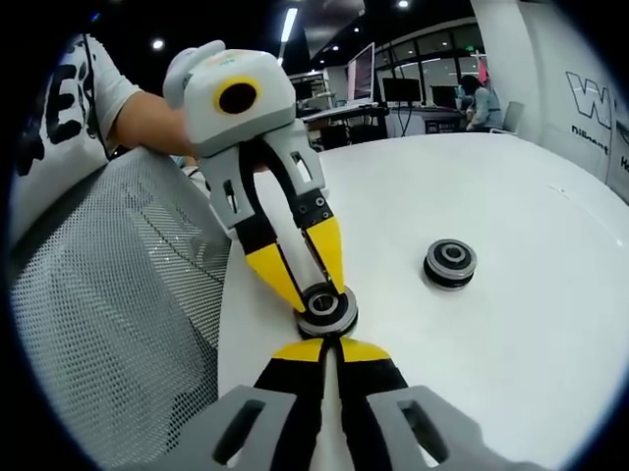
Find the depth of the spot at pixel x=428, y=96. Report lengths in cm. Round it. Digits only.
263
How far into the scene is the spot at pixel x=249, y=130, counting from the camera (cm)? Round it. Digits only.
11
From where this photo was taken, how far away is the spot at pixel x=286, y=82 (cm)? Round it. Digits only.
9
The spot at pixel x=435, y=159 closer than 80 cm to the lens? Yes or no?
yes
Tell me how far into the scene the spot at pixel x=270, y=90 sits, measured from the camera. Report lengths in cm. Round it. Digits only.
9
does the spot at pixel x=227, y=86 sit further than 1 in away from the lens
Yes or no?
yes
